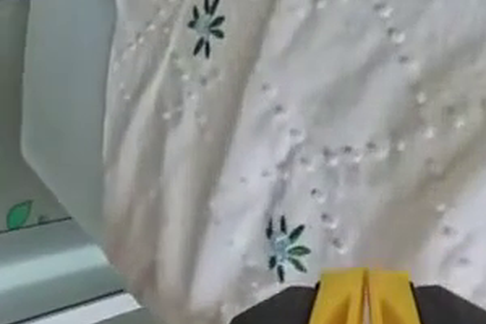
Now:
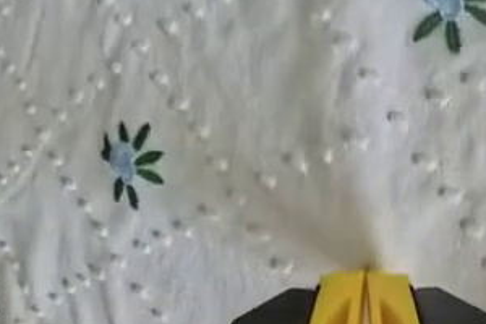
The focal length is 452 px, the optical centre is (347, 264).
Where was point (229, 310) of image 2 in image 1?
out of view
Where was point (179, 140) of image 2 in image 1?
[323, 247]
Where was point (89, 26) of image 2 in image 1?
[265, 128]
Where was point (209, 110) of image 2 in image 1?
[350, 237]
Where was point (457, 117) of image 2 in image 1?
out of view
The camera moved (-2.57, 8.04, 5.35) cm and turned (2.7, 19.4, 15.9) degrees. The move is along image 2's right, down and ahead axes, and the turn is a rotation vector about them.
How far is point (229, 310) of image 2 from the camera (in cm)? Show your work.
Match in image 1: out of view, so can't triangulate
Depth ≈ 22.8 cm
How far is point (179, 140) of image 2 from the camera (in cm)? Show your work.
Match in image 1: (323, 247)
Lens distortion: too large to triangulate
Depth ≈ 20.6 cm
